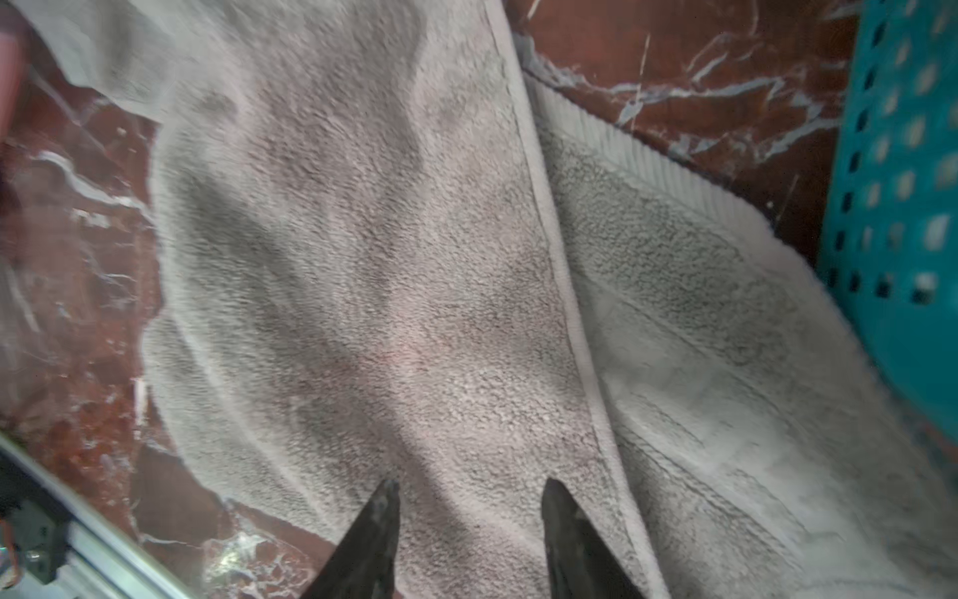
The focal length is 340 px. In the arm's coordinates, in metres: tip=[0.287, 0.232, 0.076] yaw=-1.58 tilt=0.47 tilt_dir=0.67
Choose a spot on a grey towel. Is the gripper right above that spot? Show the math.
Grey towel: at (364, 344)
Where the gripper would land: (502, 409)
Offset right in the picture ≈ -0.065 m
Offset up in the picture ≈ 0.024 m
Picture right, in the arm's axes = (cos(yaw), sin(yaw)) = (cos(-1.58), sin(-1.58)) = (-0.009, -1.000)
Picture up, in the arm's axes = (-sin(yaw), cos(yaw)) = (1.000, -0.009)
Move = offset right × picture right + offset up × picture up = -0.065 × (-0.009, -1.000) + 0.024 × (1.000, -0.009) = (0.025, 0.065) m
Target = tip + move = (0.287, 0.232) + (0.025, 0.065) = (0.312, 0.297) m
Distance to move = √(0.025² + 0.065²) = 0.070 m
Lined up (within 0.02 m)? 0.070 ≥ 0.02, so no
